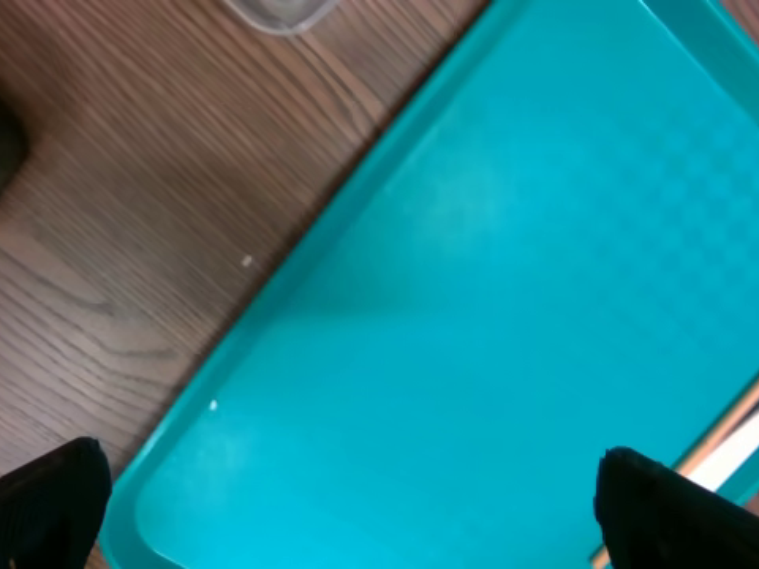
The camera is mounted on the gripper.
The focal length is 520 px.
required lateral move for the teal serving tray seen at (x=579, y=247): right
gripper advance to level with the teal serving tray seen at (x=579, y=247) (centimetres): 17.7
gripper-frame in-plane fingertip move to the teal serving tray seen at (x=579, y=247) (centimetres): right: 11.7 / down: 2.7
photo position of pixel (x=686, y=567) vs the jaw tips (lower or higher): lower
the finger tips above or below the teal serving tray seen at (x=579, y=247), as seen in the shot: below
